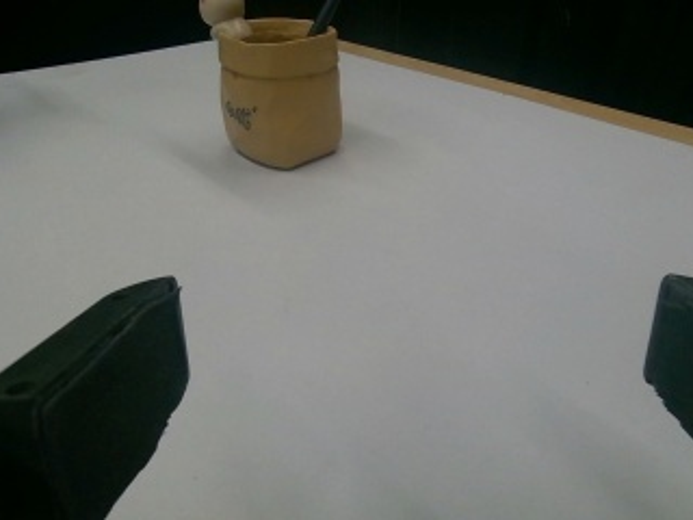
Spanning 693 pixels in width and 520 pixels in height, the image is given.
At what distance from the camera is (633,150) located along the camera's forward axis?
12.86 inches

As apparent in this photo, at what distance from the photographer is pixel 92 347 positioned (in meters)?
0.066

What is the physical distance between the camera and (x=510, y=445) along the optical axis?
5.79 inches

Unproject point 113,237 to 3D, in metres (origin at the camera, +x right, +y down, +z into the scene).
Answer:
(-0.122, -0.012, 0.253)

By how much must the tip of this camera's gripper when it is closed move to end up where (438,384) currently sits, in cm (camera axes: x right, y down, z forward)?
(1.8, 3.8, 5.6)

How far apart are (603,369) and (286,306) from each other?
5.02 inches

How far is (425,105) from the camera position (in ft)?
1.344

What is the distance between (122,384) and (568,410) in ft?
0.467

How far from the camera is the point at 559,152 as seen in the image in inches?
12.86

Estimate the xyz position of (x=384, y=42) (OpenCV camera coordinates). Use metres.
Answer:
(0.124, -0.700, 1.504)

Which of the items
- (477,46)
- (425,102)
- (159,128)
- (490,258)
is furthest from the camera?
(477,46)

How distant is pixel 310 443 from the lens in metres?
0.151

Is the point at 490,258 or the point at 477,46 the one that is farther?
the point at 477,46

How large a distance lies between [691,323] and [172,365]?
0.286 feet

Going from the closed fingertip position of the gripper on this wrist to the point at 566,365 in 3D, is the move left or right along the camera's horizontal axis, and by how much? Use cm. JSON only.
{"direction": "right", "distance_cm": 6.7}

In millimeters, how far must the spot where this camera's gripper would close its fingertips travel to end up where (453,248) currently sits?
131

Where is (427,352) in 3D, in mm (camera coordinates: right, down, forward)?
(32, 36, 181)

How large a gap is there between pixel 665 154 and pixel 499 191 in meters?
0.144

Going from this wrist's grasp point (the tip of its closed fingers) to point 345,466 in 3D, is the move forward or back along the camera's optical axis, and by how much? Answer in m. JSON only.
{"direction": "forward", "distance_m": 0.032}

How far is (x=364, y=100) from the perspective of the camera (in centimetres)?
42.3

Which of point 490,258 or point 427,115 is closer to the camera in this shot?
point 490,258

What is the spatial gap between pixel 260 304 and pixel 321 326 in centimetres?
3.0

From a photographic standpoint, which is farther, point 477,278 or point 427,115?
point 427,115

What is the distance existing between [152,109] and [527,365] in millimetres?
377

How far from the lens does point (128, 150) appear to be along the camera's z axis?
13.57 inches

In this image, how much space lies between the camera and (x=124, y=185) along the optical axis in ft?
0.990

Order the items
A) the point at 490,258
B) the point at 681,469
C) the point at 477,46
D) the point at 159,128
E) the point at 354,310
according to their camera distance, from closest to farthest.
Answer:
the point at 681,469
the point at 354,310
the point at 490,258
the point at 159,128
the point at 477,46
